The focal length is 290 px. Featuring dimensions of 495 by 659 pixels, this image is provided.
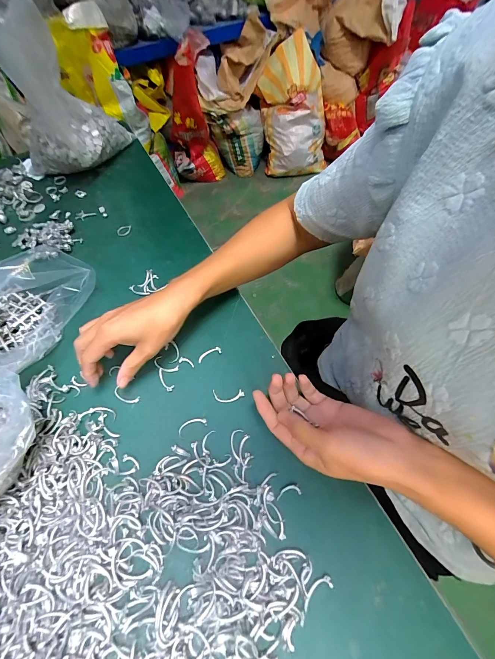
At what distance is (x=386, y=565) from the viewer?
263 mm

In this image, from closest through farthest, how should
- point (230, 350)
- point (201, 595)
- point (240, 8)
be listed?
point (201, 595) → point (230, 350) → point (240, 8)

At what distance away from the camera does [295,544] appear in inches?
10.49

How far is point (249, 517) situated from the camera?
0.273 metres

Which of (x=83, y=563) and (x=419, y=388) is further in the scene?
(x=83, y=563)

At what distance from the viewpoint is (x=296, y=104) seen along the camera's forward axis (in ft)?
4.579

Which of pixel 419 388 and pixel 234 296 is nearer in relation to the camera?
pixel 419 388

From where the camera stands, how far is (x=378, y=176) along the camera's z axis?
23.6cm

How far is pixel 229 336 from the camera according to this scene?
35.5 cm

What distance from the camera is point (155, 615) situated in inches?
9.59

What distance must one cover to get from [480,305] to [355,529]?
21.7cm

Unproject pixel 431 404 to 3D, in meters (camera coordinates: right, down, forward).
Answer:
(0.138, 0.055, 0.227)

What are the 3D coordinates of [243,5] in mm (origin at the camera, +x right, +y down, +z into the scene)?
(-22, -1588, 1317)

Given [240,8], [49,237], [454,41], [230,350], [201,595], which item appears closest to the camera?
[454,41]

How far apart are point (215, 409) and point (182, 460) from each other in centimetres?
5.9

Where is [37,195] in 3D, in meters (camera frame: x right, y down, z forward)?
(-0.369, -0.237, 0.476)

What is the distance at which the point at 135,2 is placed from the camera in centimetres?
112.0

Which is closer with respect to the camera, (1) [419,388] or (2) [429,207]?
(2) [429,207]

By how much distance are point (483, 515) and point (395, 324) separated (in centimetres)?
15.1

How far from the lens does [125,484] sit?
284 mm

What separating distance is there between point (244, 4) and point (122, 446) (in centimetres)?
199.6

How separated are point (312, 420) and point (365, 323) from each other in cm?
10.9

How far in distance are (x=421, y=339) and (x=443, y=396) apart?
0.141ft
